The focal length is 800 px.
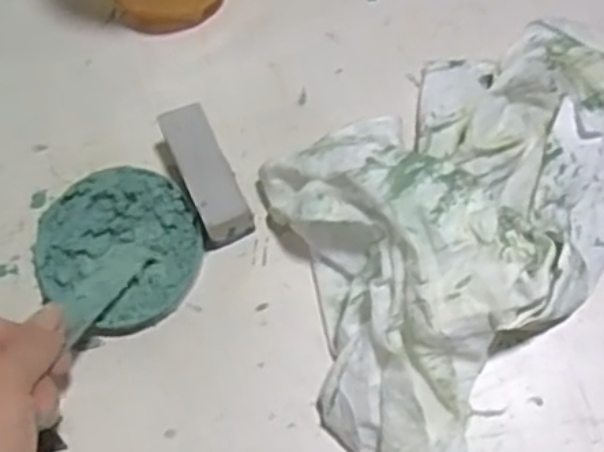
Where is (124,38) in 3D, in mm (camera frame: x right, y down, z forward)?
(-103, -109, 466)

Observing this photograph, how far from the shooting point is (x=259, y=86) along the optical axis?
44.7cm

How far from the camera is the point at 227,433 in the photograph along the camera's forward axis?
385 millimetres

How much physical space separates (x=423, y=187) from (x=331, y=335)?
0.308 feet

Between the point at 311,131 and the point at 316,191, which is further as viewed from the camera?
the point at 311,131

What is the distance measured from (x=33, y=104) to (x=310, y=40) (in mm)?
161

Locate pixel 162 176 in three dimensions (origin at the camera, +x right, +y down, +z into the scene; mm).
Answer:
(-75, -27, 434)

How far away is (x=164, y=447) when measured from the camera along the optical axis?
0.386m

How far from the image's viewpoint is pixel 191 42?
45.9cm

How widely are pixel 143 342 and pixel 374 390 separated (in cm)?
12.2

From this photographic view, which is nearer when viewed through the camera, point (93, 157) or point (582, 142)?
point (582, 142)

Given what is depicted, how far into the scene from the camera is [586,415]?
0.376m

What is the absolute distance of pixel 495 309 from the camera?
0.334 m

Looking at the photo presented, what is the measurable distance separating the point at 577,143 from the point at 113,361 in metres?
0.257

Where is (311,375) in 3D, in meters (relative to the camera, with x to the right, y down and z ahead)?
(0.005, 0.073, 0.391)

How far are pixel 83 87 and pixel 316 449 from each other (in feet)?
0.791

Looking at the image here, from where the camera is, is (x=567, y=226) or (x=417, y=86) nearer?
(x=567, y=226)

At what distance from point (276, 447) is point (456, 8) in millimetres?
264

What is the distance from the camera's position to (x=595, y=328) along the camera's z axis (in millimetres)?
391

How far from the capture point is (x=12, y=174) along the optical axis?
1.453 feet

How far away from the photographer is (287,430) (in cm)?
38.4
